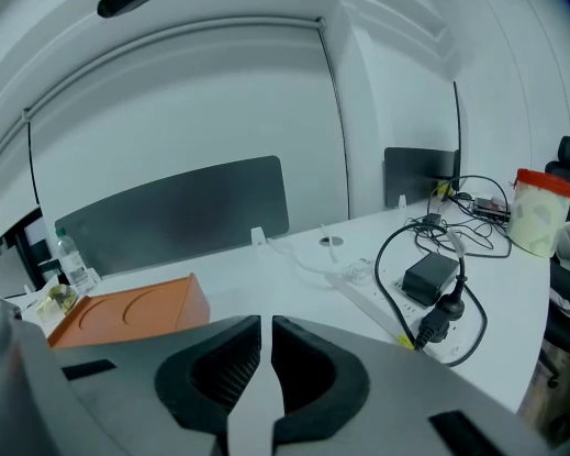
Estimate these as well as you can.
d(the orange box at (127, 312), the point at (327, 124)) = 973 mm
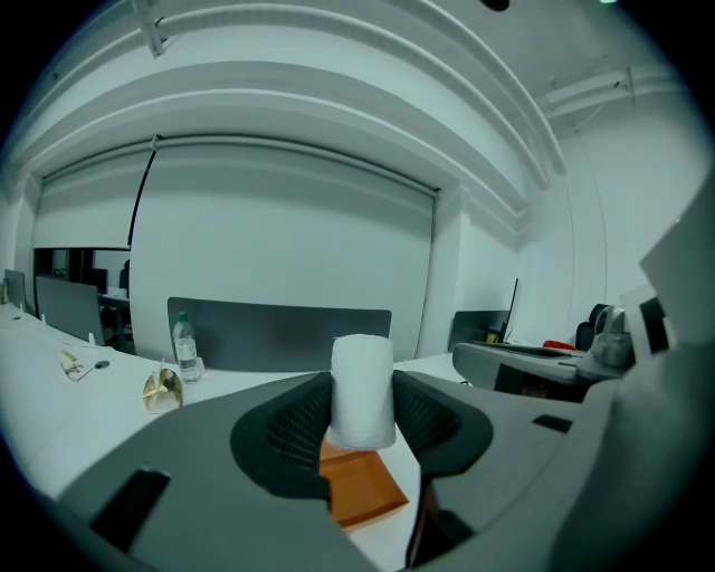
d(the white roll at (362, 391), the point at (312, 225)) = 836 mm
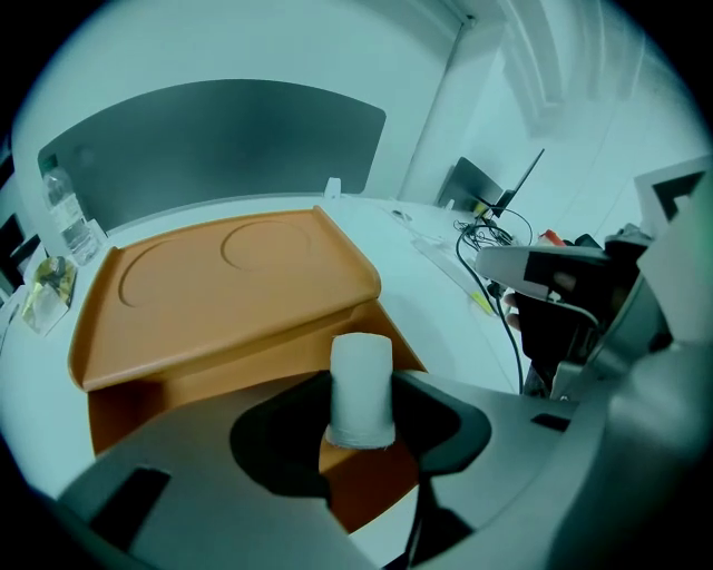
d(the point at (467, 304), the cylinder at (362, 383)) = 276 mm
